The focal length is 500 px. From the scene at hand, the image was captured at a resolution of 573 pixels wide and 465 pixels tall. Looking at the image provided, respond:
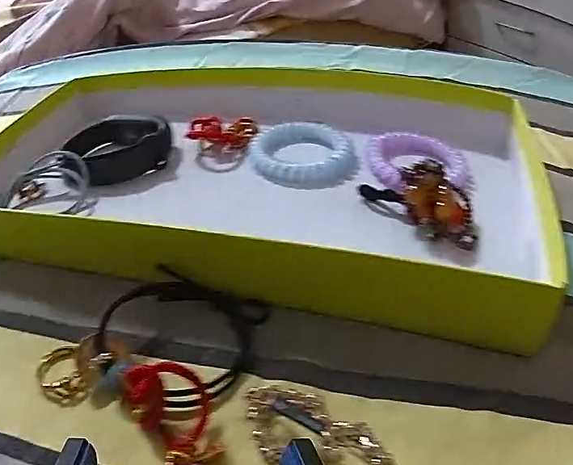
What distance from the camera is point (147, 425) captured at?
142 millimetres

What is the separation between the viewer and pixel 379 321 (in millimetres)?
169

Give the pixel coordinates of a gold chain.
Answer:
[326,441]

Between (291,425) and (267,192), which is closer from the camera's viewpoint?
(291,425)

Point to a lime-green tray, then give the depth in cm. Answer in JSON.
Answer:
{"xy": [238, 264], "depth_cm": 16.9}

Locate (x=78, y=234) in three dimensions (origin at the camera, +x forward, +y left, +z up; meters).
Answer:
(0.182, 0.080, 0.001)

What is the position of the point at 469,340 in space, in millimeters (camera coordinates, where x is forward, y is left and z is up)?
(161, -64, -34)

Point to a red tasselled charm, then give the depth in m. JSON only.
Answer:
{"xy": [181, 433], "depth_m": 0.142}

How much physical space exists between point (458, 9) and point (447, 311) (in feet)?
3.931

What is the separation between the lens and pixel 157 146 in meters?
0.249

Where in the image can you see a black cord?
(181, 320)

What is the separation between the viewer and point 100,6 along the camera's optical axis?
0.691 metres

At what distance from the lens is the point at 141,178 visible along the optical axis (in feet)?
0.827

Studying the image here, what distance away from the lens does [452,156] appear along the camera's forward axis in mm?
245

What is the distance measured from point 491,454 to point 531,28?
1.153 meters

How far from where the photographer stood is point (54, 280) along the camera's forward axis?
0.198 meters

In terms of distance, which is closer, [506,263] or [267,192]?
[506,263]

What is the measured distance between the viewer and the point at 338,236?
208 millimetres

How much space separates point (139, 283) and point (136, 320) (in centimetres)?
1.9

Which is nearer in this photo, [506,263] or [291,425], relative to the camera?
[291,425]

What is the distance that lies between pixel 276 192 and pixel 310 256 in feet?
0.268
